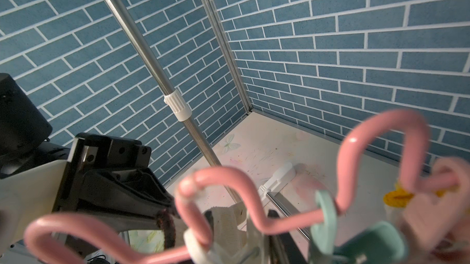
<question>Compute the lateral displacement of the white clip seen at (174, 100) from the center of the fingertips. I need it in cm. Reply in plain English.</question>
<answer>It comes to 10.8 centimeters to the left.</answer>
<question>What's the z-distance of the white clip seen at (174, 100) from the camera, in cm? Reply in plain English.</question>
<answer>Maybe 29.7 centimeters.</answer>
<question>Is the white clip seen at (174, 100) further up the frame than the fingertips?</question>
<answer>Yes.</answer>
